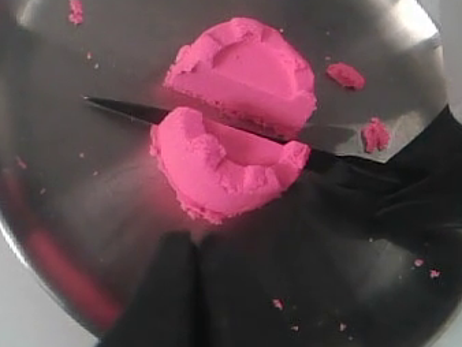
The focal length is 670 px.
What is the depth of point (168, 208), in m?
0.30
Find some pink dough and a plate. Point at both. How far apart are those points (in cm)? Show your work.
Pink dough: at (223, 170), depth: about 28.9 cm
Plate: at (84, 201), depth: about 28.7 cm
Offset across the image: about 6.1 cm
Depth offset = 28.9 - 28.7 = 0.2 cm
Straight-line distance = sqrt(offset across the image^2 + depth offset^2) = sqrt(6.1^2 + 0.2^2) = 6.1 cm
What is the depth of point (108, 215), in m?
0.29
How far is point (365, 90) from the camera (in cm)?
35.8
